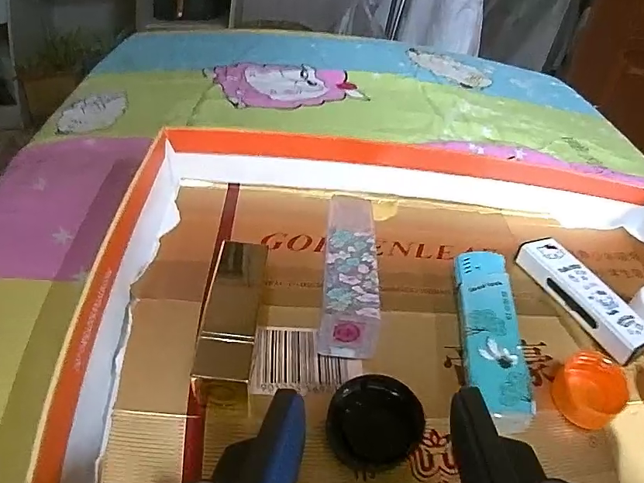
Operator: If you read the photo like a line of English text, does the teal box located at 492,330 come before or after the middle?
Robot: After.
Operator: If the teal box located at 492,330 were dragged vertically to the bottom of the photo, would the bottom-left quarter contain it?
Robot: No.
